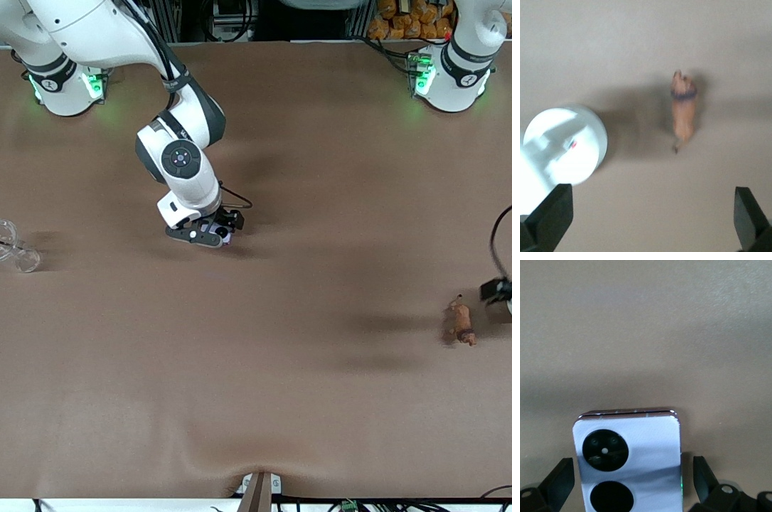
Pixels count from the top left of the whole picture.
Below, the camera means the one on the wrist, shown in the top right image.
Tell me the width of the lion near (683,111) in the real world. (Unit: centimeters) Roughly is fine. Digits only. 3
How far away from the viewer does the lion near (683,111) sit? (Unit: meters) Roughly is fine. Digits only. 0.35
